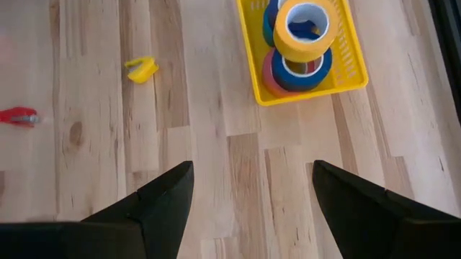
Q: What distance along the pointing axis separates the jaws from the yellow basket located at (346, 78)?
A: 16.1 centimeters more.
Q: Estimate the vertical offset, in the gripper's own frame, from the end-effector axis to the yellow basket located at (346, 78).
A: Target offset 1.9 centimeters up.
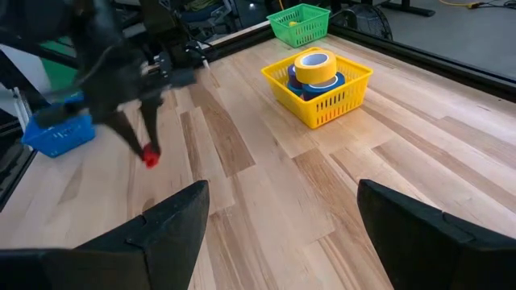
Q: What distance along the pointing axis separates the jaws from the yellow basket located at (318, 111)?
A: 25.4 centimeters more.
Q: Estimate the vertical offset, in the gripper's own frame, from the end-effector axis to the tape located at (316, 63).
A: Target offset 3.4 centimeters up.
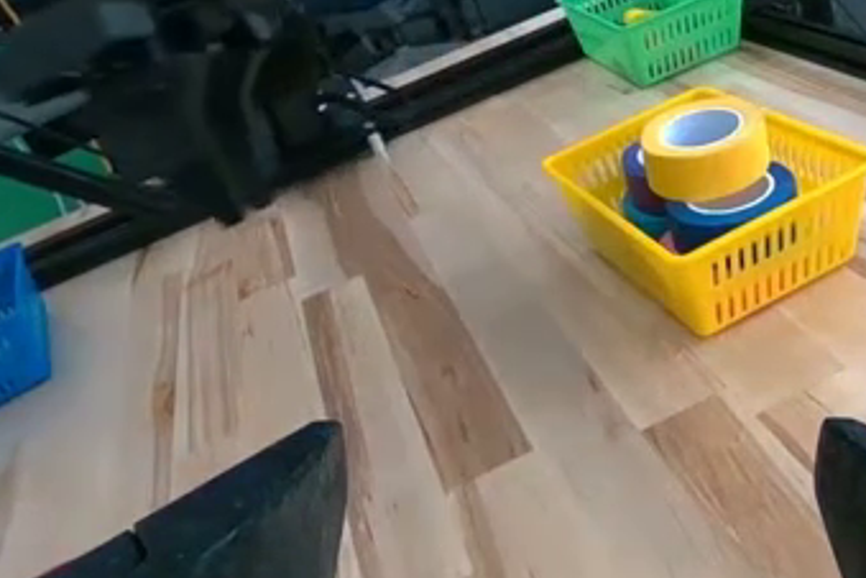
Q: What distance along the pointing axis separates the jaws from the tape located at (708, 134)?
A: 32.1 centimeters more.
